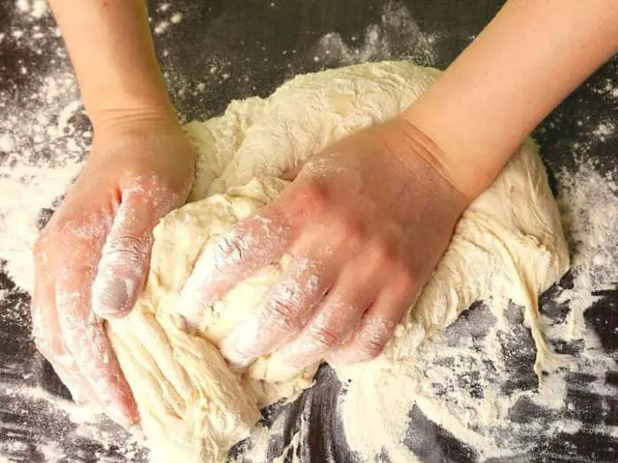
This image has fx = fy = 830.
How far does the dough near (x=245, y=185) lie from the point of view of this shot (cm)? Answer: Close to 42.9 cm.
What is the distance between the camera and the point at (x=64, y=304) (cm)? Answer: 40.4 cm, roughly.
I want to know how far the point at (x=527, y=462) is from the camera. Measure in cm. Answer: Somewhere near 44.0 cm.
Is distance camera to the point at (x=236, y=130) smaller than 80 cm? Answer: yes
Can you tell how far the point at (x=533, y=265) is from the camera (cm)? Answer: Close to 44.5 cm.
